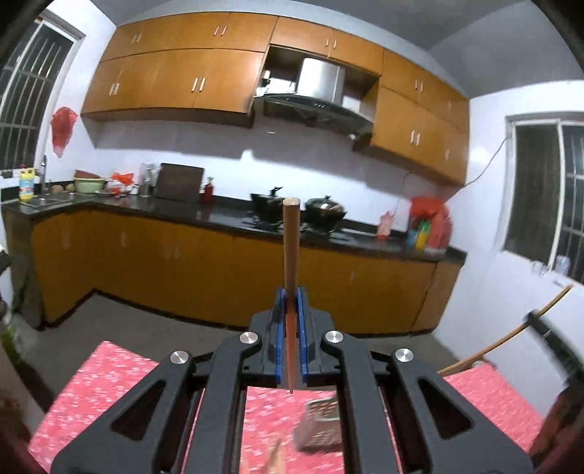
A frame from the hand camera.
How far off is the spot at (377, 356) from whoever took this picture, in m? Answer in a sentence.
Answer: Along the camera's viewing axis, the spot at (377, 356) is 0.07 m out.
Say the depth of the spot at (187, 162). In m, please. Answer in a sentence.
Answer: Looking through the camera, the spot at (187, 162) is about 1.68 m away.
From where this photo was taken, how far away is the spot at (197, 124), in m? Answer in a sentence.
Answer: The camera's distance to the spot at (197, 124) comes out to 1.62 m.
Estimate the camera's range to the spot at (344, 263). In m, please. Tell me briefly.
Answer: The spot at (344, 263) is at a depth of 1.43 m.
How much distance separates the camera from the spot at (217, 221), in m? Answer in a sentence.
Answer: The camera is separated from the spot at (217, 221) by 1.31 m.
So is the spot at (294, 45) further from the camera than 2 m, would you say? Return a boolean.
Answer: false
